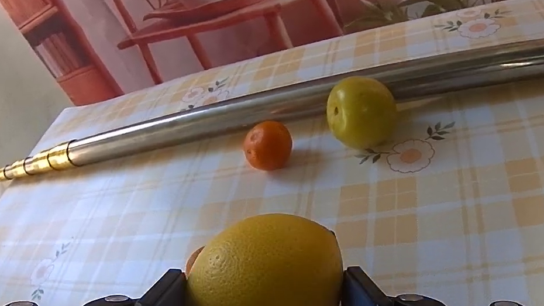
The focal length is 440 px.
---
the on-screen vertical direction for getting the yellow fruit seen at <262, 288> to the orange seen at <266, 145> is up
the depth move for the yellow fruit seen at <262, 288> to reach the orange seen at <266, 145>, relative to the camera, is farther
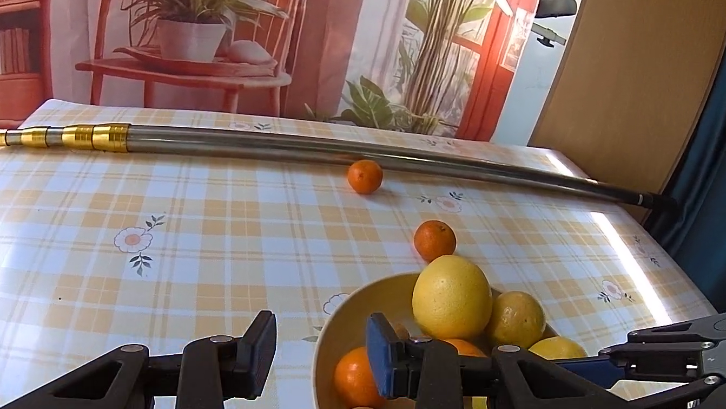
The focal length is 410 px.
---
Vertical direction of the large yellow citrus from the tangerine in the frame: down
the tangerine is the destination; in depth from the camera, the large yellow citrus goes farther
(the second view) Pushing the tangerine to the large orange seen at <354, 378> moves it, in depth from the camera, closer
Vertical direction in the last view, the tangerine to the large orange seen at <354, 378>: down.
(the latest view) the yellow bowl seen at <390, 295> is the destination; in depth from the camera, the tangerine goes closer
